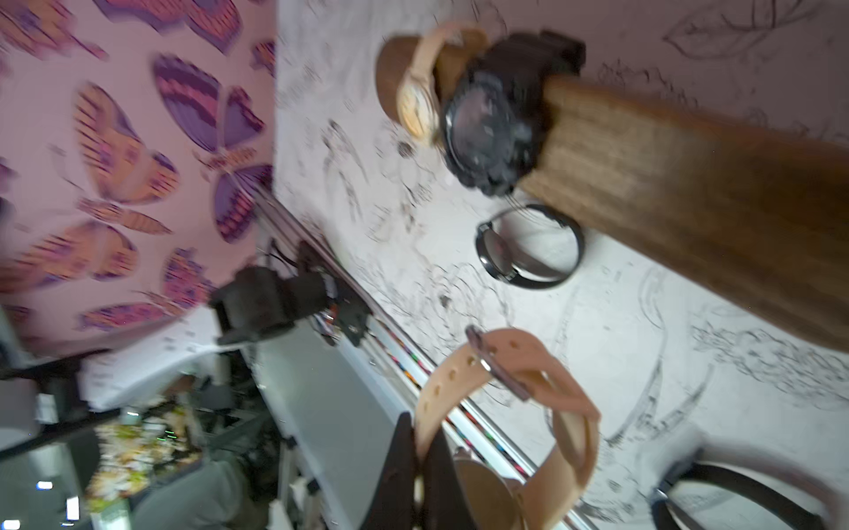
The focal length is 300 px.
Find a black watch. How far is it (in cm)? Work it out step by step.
Pixel: (493, 113)
Endpoints: (458, 82), (547, 125)
Apparent size = √((547 - 458)² + (125 - 82)²) = 99 px
Physical size ≈ 4.4 cm
Depth = focal length · physical size / apparent size = 300 · 4.4 / 99 = 13.3 cm
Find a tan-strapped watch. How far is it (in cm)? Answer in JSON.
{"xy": [482, 357], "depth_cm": 7.5}
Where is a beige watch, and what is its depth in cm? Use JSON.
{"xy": [417, 100], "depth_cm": 17.2}
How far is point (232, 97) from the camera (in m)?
0.533
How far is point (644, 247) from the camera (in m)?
0.120
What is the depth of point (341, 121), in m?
0.382
